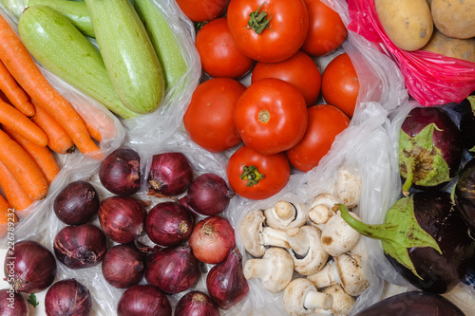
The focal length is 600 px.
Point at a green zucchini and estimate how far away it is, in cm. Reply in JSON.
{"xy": [68, 55], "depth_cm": 64.4}
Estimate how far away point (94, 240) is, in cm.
64.9
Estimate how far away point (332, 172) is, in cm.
63.0
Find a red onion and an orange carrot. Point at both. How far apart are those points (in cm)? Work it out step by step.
Red onion: pixel (227, 281), depth ≈ 62.6 cm
Orange carrot: pixel (37, 155), depth ≈ 68.6 cm
Difference across the image ≈ 25.4 cm
Depth difference = 68.6 - 62.6 = 6.0 cm
Straight-line distance = √(difference across the image² + depth difference²) = √(25.4² + 6.0²) = 26.1 cm
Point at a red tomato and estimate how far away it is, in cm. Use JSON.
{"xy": [271, 116], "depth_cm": 57.6}
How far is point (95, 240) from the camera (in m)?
0.650
